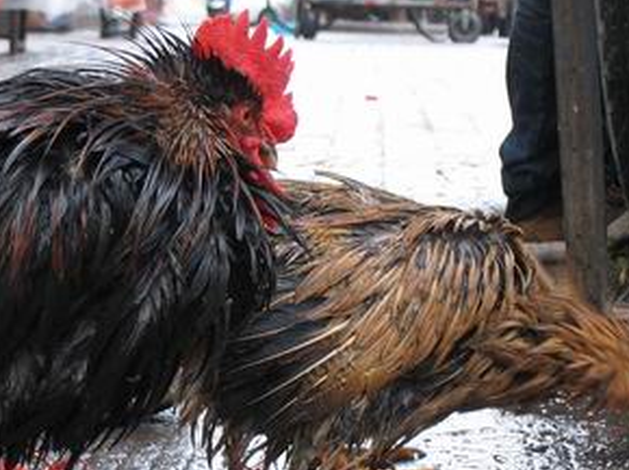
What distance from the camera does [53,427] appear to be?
8.31 ft

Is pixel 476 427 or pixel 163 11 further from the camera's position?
pixel 163 11

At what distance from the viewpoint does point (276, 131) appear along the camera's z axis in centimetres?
285

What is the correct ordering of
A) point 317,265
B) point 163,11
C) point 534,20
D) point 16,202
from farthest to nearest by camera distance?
1. point 163,11
2. point 534,20
3. point 317,265
4. point 16,202

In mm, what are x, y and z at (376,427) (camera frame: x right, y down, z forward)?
(105, 328, 3036)

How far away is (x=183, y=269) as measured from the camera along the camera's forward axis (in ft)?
8.35

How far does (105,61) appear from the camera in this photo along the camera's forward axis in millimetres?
2968

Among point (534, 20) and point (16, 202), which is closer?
point (16, 202)

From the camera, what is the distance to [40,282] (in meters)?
2.46

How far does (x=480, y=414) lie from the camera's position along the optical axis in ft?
12.2

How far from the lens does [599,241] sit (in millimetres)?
4125

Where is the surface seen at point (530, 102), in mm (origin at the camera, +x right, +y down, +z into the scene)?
(616, -377, 5136)

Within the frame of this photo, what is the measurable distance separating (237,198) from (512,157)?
260 cm

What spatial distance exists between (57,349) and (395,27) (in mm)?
30987

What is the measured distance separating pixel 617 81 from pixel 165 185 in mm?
2418

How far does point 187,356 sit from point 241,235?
20 centimetres

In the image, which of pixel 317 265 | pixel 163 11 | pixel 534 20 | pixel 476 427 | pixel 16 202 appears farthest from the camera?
pixel 163 11

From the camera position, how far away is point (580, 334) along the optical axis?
10.6 feet

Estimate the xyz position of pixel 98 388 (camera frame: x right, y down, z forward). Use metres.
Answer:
(-0.30, 0.22, 2.51)

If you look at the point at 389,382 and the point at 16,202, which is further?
the point at 389,382

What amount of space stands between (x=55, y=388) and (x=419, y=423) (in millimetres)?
801

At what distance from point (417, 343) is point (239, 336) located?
32 centimetres

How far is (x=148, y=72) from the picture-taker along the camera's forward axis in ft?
9.25
